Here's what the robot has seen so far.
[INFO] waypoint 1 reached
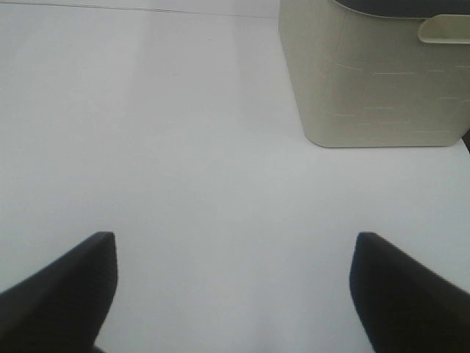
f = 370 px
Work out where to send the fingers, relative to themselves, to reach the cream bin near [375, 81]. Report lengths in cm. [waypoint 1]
15.7 right / 1.3 up / 29.8 forward
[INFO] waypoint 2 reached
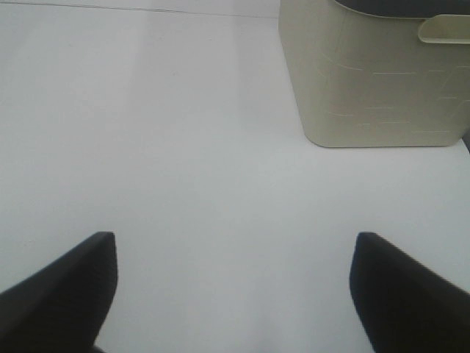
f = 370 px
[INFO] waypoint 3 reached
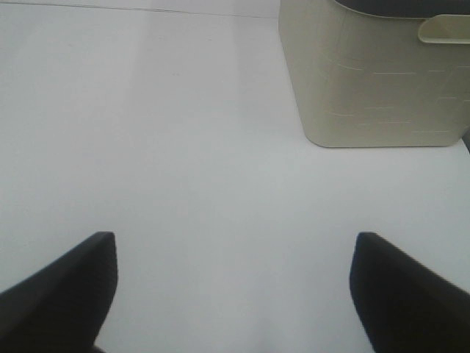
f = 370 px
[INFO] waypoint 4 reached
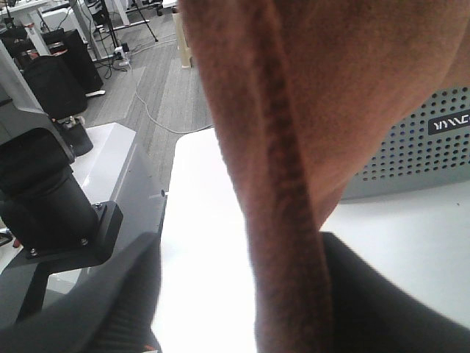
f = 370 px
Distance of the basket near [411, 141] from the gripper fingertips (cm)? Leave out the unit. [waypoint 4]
37.0
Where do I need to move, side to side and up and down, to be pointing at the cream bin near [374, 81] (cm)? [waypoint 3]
15.6 right / 1.3 up
